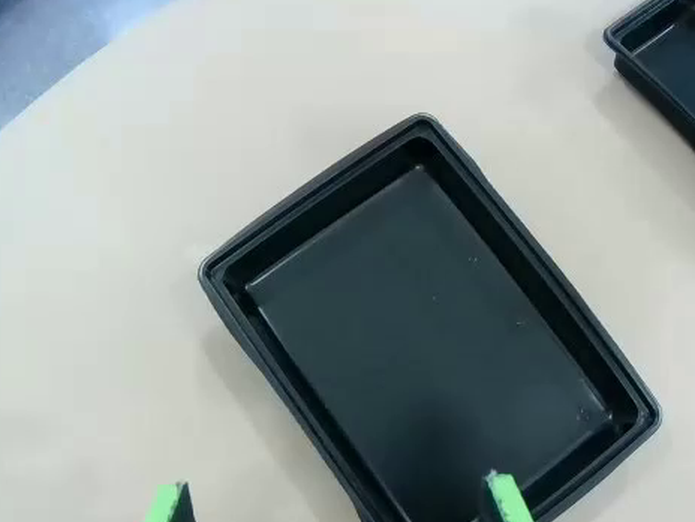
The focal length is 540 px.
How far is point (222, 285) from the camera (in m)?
0.249
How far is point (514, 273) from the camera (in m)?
0.258
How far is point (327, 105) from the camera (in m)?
0.293
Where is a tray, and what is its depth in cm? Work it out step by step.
Pixel: (421, 338)
Edges: (309, 437), (552, 263)
Size in the image = √((552 − 309)² + (437 − 263)²) = 299 px
True size ≈ 13.4 cm
Depth = focal length × true size / size in the image = 540 × 13.4 / 299 = 24.2 cm
